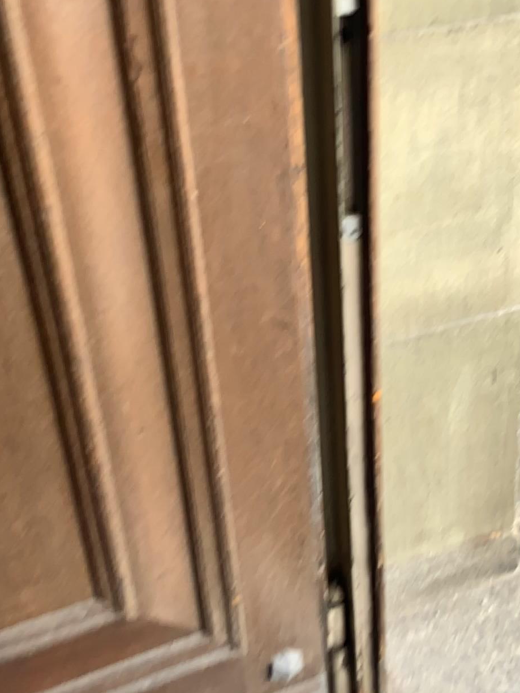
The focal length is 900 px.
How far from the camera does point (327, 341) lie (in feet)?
4.35

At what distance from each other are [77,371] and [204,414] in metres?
0.20

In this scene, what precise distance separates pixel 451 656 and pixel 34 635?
0.86 metres

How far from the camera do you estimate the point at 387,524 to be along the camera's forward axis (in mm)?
1739

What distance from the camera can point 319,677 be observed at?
61.5 inches

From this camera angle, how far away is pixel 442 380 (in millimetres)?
1638

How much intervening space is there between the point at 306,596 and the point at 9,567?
494 mm

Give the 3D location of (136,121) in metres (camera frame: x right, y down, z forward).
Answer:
(-0.14, -0.26, 1.02)

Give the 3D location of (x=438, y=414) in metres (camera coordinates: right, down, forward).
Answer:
(0.33, 0.13, 1.67)

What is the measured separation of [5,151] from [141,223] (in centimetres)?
18

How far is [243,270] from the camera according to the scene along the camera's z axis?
116 centimetres

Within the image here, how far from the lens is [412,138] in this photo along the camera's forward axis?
4.61ft

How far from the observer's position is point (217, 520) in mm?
1303

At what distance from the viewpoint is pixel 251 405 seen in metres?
1.25

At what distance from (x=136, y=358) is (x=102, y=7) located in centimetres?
42

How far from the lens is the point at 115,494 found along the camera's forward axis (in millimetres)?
1199

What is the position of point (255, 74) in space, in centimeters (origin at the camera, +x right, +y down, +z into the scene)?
(-1, -32, 106)
